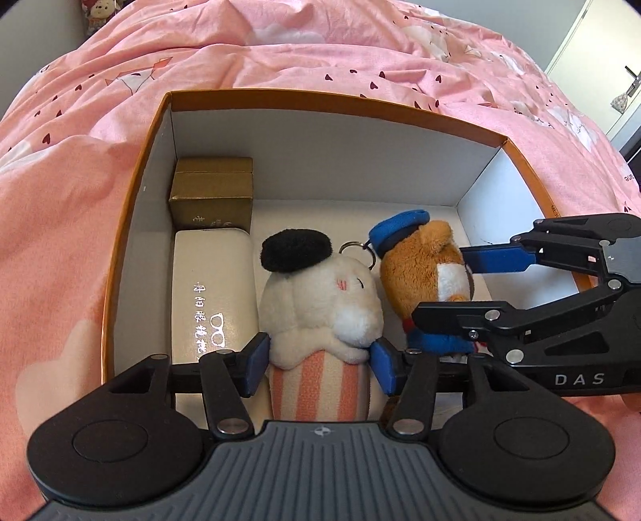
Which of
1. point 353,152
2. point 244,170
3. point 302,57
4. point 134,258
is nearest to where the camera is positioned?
point 134,258

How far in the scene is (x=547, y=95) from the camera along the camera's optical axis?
642 mm

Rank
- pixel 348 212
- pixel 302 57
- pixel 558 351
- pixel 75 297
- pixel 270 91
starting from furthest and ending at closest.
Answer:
1. pixel 302 57
2. pixel 348 212
3. pixel 270 91
4. pixel 75 297
5. pixel 558 351

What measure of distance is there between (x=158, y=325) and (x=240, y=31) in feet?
1.659

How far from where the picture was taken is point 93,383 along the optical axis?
127 mm

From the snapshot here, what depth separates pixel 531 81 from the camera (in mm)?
674

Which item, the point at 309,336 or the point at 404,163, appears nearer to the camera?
the point at 309,336

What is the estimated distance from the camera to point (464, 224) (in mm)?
314

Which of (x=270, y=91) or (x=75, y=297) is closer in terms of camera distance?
(x=75, y=297)

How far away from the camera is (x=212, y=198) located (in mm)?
189

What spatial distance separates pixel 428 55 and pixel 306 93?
46.2 cm

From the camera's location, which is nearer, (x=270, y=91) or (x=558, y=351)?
(x=558, y=351)

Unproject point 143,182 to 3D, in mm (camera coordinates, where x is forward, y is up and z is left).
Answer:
(127, 43, 90)

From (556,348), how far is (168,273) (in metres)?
0.218

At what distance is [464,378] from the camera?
8.7 cm

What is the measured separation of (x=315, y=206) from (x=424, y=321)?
16.7 centimetres

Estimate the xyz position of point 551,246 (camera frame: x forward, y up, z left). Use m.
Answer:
(0.139, 0.013, -0.136)

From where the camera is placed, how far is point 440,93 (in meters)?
0.394

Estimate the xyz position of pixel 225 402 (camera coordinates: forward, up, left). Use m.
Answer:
(0.069, -0.035, 0.025)

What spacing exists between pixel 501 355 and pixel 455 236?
232 mm

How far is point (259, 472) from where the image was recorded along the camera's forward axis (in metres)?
0.046

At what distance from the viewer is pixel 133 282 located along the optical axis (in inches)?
4.48
